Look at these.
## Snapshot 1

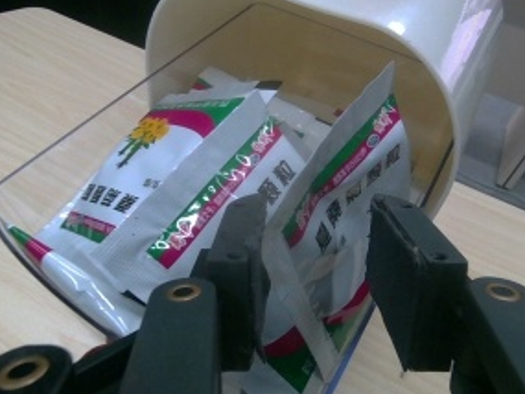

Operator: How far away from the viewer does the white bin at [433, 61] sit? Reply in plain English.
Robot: It's 113 millimeters away.
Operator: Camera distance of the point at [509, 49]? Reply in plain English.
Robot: I'd say 1247 millimeters.
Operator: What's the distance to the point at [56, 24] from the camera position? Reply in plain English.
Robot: 552 millimeters, roughly.
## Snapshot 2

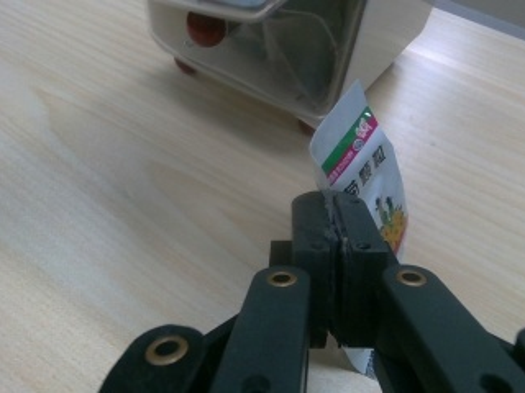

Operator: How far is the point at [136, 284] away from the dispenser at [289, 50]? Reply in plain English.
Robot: Close to 120 millimeters.
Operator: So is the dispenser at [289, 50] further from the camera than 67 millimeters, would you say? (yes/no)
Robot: Yes.
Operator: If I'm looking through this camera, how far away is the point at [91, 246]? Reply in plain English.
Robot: About 149 millimeters from the camera.
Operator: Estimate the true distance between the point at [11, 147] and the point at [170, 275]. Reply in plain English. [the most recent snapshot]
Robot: 105 millimeters or so.
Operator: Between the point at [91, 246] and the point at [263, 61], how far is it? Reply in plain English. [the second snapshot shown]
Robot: Estimated: 112 millimeters.
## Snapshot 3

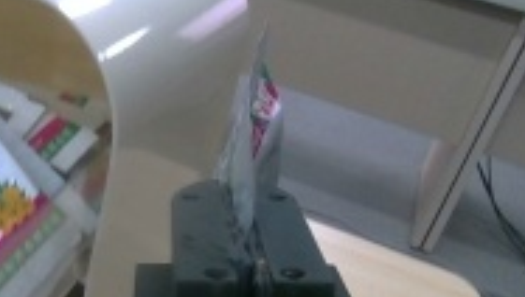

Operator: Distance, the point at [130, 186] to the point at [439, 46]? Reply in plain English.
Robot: Around 1389 millimeters, point to point.
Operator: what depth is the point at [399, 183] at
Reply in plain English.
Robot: Its depth is about 2046 millimeters.
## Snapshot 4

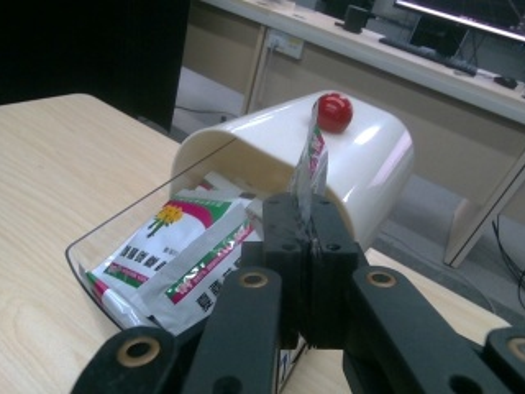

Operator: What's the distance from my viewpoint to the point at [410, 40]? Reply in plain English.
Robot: Close to 1656 millimeters.
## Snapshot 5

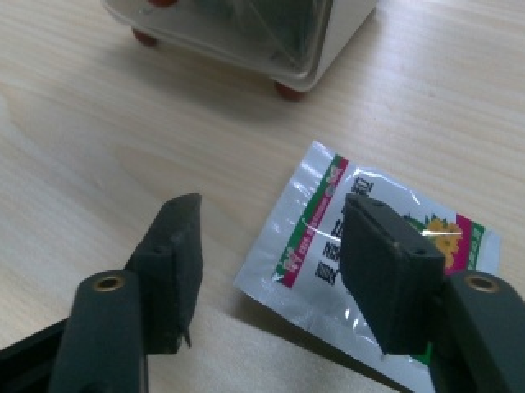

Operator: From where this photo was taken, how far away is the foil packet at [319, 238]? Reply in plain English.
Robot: 124 millimeters from the camera.
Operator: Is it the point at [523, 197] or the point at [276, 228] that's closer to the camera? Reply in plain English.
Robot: Going with the point at [276, 228].
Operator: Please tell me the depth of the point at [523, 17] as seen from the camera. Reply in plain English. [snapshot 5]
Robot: Roughly 254 millimeters from the viewpoint.
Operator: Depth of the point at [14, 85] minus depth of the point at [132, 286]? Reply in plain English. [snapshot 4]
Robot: Around 896 millimeters deeper.
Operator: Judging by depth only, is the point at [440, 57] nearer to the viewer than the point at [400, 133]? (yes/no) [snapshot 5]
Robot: No.
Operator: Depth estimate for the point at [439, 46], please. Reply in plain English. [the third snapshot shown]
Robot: Roughly 1521 millimeters.
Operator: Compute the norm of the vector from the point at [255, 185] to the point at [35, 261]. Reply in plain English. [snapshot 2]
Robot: They're about 94 millimeters apart.
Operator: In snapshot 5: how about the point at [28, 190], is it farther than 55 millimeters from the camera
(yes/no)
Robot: Yes.
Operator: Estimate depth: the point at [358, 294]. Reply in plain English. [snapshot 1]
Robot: Maybe 114 millimeters.
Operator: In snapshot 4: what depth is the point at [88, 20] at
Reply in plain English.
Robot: I'd say 1155 millimeters.
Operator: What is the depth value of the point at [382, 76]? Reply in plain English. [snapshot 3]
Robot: Close to 1584 millimeters.
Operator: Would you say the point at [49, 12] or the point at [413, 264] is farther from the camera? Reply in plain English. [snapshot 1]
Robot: It would be the point at [49, 12].
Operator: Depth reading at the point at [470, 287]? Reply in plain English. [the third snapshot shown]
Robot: I'd estimate 492 millimeters.
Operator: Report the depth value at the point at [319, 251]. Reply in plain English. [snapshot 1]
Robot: I'd say 115 millimeters.
